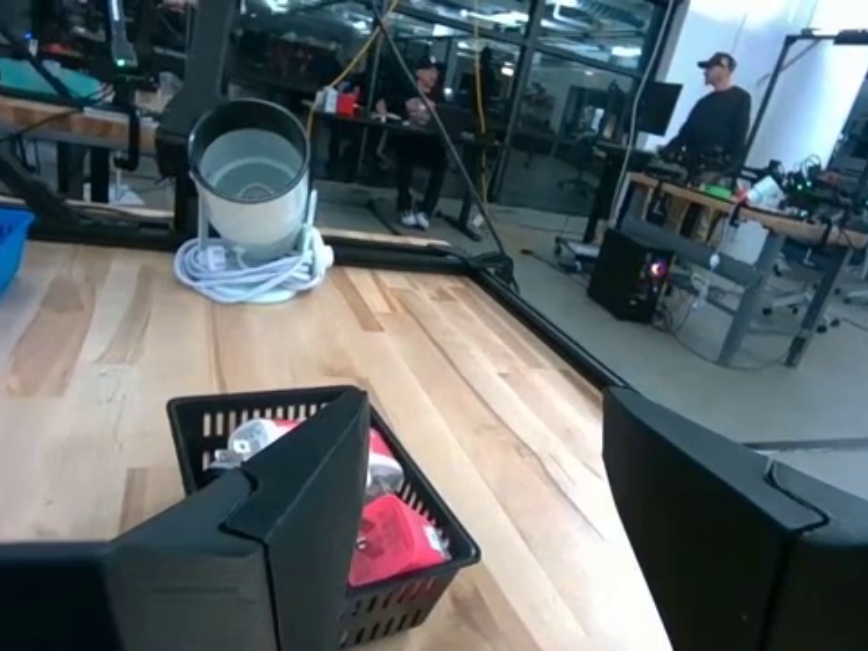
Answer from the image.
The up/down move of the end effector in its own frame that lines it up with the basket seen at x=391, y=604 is 146 mm down.
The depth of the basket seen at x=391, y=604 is 253 mm.
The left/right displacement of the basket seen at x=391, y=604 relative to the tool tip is 33 mm to the left.
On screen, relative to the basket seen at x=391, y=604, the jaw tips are higher.
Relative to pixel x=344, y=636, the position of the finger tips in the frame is higher.
